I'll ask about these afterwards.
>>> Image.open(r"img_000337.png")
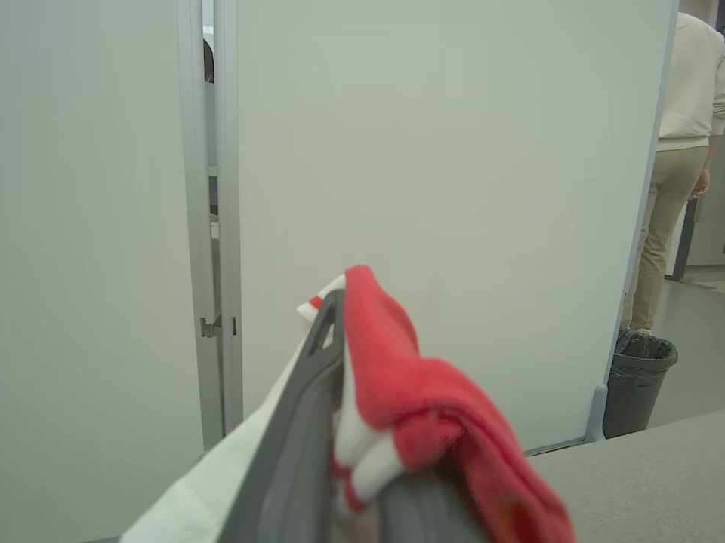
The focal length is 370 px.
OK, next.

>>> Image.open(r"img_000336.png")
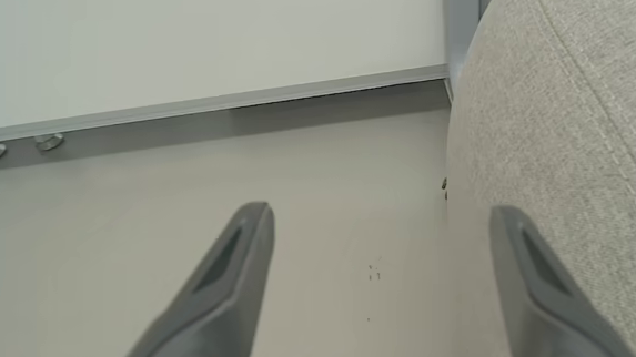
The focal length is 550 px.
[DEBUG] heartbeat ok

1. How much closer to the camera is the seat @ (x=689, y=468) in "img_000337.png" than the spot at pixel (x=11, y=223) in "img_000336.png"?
0.204 metres
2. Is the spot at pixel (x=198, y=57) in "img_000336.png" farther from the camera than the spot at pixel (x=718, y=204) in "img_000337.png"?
no
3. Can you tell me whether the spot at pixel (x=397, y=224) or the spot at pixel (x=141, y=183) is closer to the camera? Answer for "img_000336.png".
the spot at pixel (x=397, y=224)
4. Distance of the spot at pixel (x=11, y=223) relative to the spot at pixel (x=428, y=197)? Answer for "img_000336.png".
approximately 0.525 metres
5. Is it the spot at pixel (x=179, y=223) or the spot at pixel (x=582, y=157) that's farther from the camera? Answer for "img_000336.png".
the spot at pixel (x=179, y=223)
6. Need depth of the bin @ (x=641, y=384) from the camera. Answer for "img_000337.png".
approximately 1.065 metres
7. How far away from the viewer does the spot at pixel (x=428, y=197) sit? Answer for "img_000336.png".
approximately 0.600 metres
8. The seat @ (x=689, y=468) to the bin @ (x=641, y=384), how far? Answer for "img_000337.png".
approximately 0.649 metres
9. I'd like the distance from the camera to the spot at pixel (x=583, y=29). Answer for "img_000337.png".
approximately 0.787 metres
